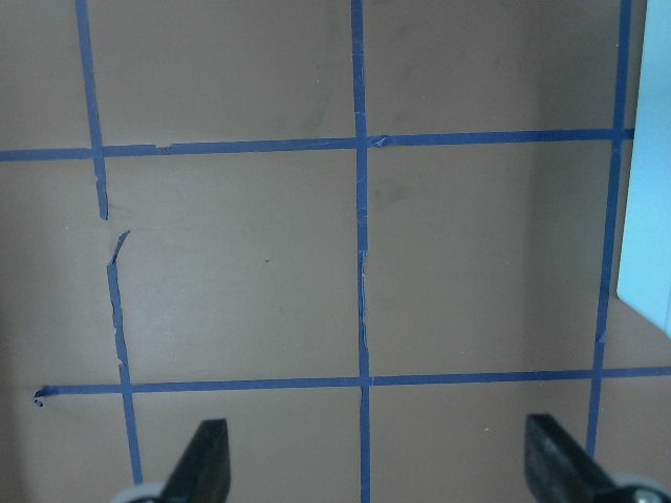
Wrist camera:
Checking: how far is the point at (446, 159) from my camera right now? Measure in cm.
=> approximately 45.9 cm
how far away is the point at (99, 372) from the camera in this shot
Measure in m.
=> approximately 0.502 m
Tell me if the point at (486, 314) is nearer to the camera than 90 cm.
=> yes
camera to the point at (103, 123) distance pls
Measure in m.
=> approximately 0.449 m
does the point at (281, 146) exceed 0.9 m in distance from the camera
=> no
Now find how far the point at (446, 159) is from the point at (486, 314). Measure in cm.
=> approximately 16.3 cm
